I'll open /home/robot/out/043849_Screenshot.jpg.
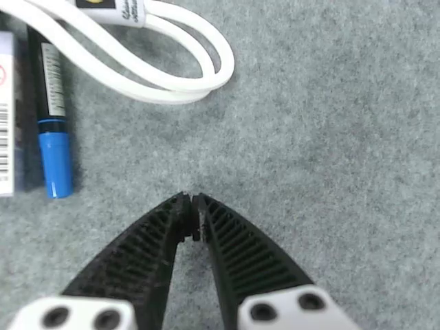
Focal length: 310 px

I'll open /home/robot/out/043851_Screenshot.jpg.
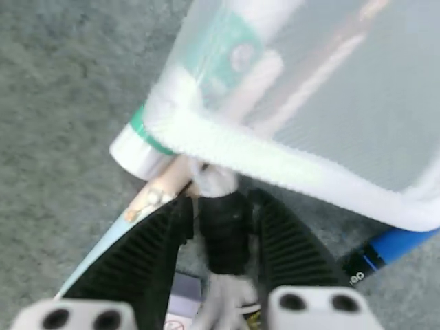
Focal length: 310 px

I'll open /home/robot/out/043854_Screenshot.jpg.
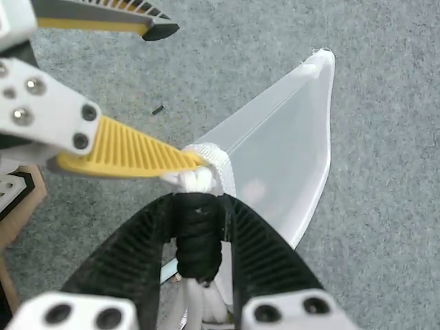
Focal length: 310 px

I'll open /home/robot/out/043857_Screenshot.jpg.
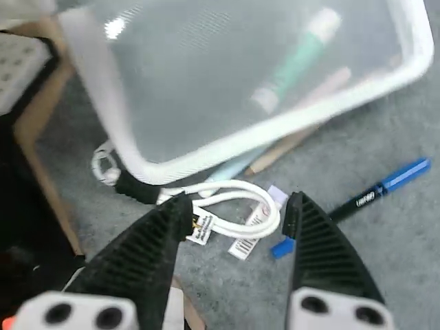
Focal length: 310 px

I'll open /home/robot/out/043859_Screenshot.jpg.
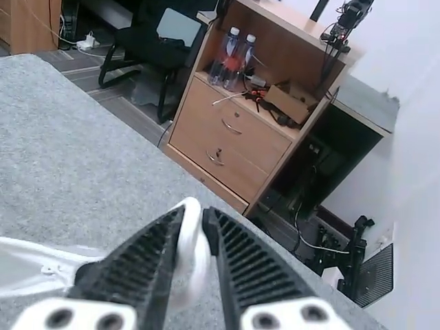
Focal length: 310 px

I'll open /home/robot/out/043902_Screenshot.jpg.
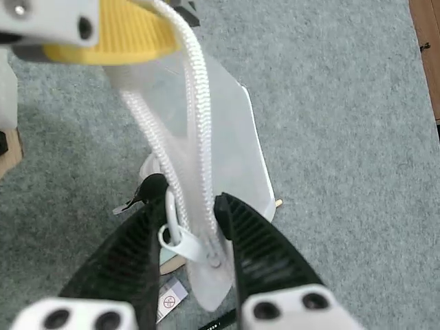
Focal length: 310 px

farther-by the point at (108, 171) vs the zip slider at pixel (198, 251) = 137 millimeters
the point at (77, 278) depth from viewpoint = 86 millimeters
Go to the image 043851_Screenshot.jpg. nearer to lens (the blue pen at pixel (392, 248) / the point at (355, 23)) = the point at (355, 23)
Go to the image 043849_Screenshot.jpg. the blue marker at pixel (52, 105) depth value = 126 millimeters
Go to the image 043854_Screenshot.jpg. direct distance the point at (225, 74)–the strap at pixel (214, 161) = 188 millimeters
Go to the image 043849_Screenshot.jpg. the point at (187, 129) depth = 146 millimeters
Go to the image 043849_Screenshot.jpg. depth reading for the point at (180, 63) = 141 millimeters
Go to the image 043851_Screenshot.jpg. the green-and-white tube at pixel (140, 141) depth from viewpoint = 103 millimeters
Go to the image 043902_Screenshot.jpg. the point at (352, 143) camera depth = 362 millimeters
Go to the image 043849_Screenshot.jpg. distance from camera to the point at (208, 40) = 148 millimeters
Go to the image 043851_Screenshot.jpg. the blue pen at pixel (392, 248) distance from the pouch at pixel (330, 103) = 67 millimeters
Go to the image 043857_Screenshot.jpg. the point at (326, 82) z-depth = 231 millimeters
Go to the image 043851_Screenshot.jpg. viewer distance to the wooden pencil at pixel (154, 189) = 117 millimeters
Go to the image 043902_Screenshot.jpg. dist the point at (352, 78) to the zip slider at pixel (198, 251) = 327 millimeters
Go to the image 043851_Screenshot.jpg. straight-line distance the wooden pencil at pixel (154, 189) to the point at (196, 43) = 54 millimeters
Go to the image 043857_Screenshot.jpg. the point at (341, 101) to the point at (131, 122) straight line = 151 millimeters
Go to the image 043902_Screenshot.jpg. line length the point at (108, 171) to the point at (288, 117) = 190 millimeters
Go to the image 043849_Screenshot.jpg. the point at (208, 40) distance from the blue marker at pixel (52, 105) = 75 millimeters
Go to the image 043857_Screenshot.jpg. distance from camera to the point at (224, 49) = 222 millimeters
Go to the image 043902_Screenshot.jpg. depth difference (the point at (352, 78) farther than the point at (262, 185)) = 60 millimeters
